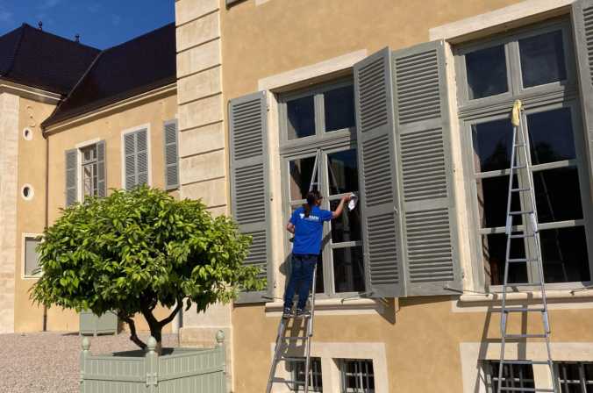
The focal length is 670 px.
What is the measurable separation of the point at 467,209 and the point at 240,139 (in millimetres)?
2638

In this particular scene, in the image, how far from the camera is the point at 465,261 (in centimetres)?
554

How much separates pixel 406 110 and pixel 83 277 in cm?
307

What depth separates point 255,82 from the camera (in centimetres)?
714

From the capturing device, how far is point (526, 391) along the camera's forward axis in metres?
5.22

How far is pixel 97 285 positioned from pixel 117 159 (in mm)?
11514

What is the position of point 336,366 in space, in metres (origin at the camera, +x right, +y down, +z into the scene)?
(0.38, 1.61, 6.30)

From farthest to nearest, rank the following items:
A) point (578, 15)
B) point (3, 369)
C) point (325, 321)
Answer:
point (3, 369) → point (325, 321) → point (578, 15)

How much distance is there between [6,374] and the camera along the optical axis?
9227mm

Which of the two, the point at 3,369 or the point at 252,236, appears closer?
the point at 252,236

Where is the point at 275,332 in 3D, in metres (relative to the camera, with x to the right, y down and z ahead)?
(-0.22, 1.36, 6.68)

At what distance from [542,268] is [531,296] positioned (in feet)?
0.86

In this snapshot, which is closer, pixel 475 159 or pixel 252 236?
pixel 475 159

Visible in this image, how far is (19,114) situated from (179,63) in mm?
11755

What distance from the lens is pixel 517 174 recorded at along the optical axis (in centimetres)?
544

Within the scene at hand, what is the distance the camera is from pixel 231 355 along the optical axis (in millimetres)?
6934

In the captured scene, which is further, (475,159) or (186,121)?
(186,121)

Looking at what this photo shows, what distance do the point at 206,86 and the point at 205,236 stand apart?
8.72 ft

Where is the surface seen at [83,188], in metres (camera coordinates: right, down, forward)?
(-5.49, -0.21, 17.16)

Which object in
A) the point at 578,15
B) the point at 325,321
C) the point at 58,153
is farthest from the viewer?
the point at 58,153

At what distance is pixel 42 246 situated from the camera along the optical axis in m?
5.40

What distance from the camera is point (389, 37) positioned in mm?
6137

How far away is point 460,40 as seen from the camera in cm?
579
